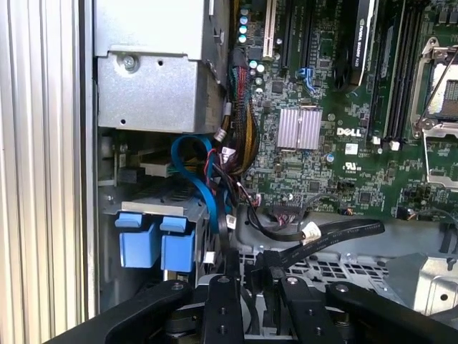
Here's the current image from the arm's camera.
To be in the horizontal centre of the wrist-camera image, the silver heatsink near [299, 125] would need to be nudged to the left.
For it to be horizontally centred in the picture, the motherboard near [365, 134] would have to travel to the left.
